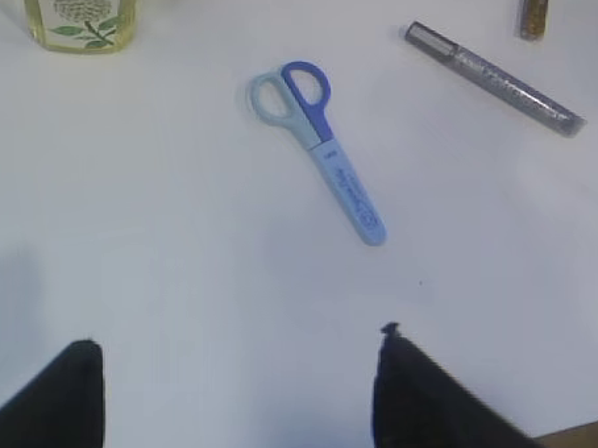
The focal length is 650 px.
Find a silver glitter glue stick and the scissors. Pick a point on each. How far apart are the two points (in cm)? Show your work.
Silver glitter glue stick: pixel (452, 54), depth ≈ 41.9 cm
Scissors: pixel (304, 120), depth ≈ 38.9 cm
Gap in the image plane ≈ 10.8 cm
Depth gap = 41.9 − 38.9 = 3.0 cm
Distance = √(gap in the image plane² + depth gap²) = √(10.8² + 3.0²) = 11.2 cm
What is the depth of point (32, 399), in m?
0.094
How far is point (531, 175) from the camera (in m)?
0.417
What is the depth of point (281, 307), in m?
0.361
